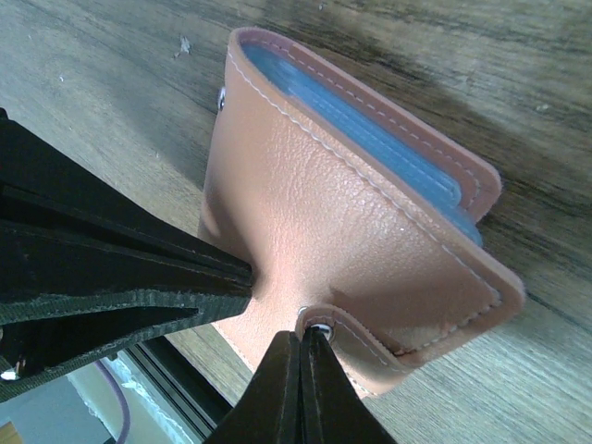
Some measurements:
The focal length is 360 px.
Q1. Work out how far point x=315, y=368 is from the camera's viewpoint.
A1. 0.07 meters

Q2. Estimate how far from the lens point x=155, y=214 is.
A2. 0.18 meters

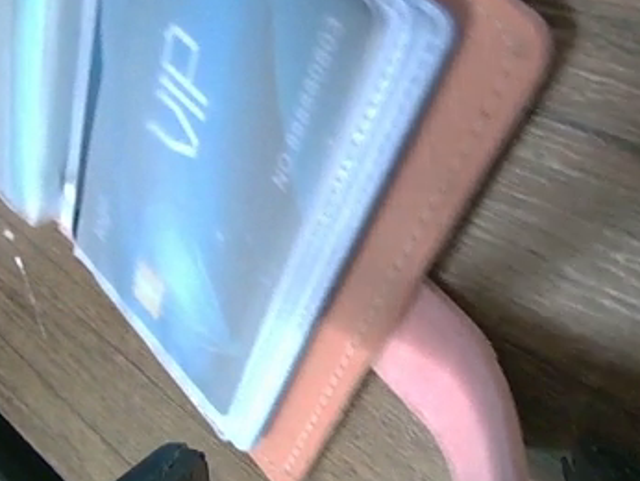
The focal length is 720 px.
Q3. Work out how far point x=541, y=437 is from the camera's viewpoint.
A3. 0.10 meters

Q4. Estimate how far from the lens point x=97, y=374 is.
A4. 0.20 meters

